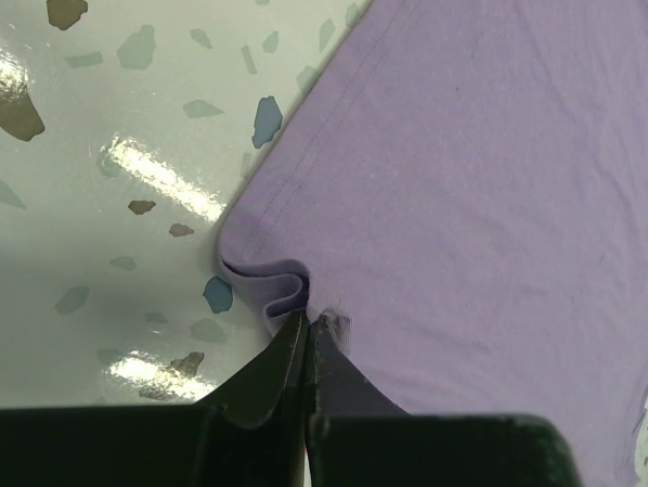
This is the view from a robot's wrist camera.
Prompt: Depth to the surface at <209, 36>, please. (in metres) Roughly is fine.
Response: Around 0.16 m

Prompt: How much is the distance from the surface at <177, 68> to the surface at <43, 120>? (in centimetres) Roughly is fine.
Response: Around 5 cm

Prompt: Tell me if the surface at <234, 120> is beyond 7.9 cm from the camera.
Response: Yes

